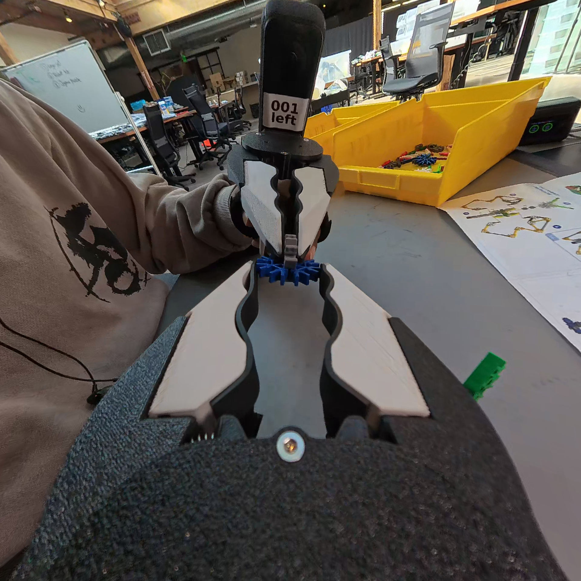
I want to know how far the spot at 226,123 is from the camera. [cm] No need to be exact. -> 356cm
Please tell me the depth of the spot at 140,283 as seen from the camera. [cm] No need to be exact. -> 32cm
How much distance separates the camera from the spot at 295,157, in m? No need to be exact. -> 0.21m
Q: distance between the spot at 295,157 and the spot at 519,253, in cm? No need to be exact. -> 26cm
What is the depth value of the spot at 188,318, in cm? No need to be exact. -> 9cm
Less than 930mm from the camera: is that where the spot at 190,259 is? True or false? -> true
